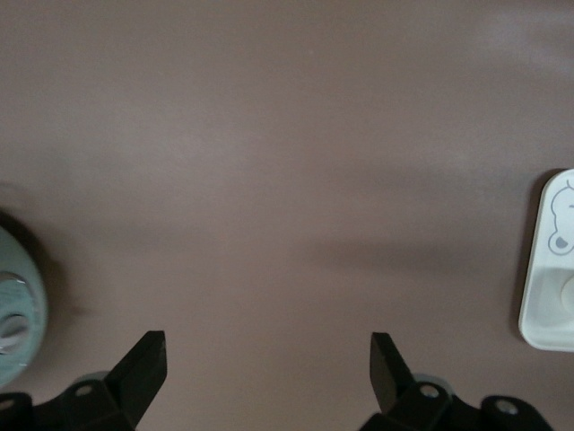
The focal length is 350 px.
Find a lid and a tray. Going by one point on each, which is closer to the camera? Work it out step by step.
Lid: at (13, 305), depth ≈ 37.5 cm
Tray: at (543, 305), depth ≈ 42.6 cm
Comparison: 37.5 < 42.6
Answer: lid
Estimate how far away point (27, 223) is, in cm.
43.7
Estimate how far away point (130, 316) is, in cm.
45.3
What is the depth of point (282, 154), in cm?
41.2
